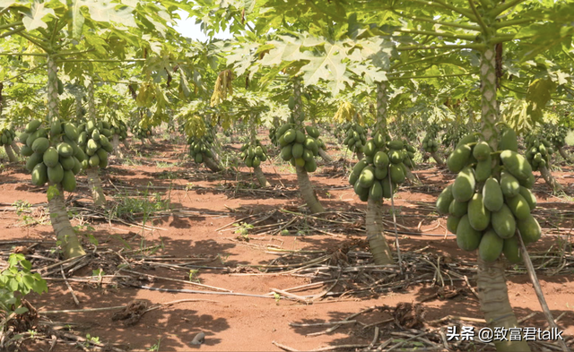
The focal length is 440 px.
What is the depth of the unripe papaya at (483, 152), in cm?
271.9
